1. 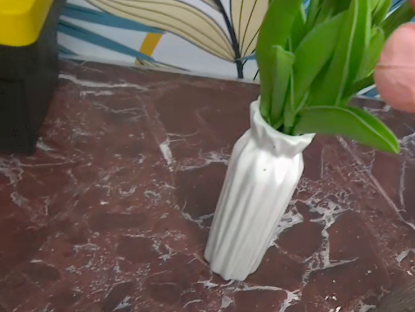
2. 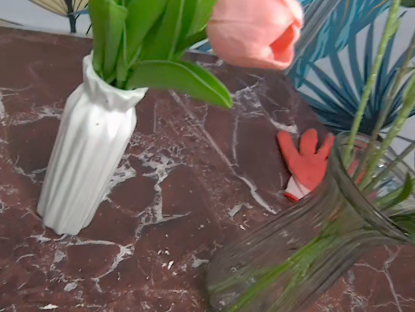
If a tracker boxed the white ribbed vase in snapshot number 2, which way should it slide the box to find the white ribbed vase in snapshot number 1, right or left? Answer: right
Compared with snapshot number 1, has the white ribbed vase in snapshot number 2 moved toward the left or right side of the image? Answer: left
